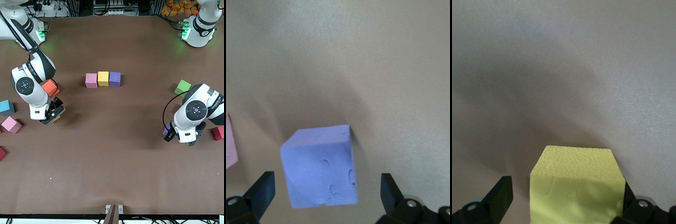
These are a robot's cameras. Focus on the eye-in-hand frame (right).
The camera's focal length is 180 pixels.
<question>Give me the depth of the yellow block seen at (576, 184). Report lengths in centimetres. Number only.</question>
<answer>11.0</answer>
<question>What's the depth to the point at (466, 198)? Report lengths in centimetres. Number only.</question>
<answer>18.3</answer>
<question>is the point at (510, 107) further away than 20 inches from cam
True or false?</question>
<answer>False.</answer>
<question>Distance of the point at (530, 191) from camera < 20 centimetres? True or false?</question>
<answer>True.</answer>
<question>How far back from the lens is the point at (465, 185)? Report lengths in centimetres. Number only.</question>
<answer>18.1</answer>
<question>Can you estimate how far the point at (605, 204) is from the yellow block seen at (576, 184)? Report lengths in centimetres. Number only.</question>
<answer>2.2</answer>
